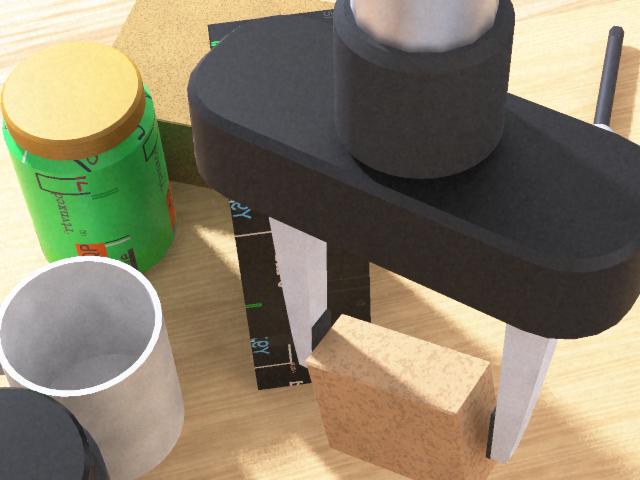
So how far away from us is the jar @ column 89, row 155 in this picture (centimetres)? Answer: 67.7 centimetres.
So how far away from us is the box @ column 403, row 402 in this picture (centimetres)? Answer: 49.4 centimetres.
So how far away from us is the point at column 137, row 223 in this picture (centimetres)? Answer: 72.7 centimetres.
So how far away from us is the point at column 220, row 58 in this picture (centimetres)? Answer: 43.7 centimetres.
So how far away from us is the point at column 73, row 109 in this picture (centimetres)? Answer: 68.0 centimetres.
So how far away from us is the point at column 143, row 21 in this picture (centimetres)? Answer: 81.1 centimetres.
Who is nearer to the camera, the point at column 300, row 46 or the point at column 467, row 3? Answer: The point at column 467, row 3.
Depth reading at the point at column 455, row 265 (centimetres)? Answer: 40.0 centimetres.
